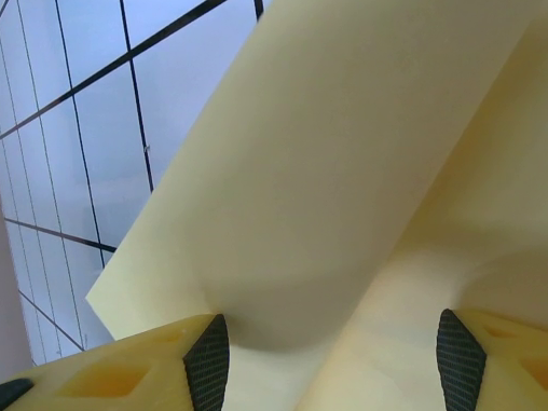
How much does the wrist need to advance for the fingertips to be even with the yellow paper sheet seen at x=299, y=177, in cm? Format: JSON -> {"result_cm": 1.1}
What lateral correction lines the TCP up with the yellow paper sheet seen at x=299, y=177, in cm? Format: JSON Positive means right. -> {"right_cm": -0.7}
